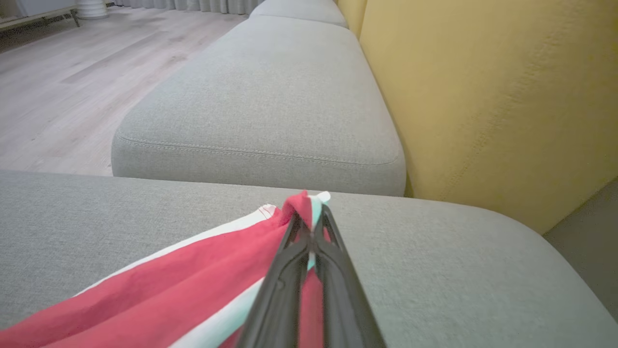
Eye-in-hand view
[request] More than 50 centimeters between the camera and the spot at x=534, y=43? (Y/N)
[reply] N.
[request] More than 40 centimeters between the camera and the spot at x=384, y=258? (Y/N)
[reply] N.
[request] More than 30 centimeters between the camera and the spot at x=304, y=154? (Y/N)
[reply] Y.
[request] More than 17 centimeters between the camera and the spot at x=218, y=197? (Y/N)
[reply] Y.
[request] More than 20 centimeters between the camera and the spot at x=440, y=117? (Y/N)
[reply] Y.
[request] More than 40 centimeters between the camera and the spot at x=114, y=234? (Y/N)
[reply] N.
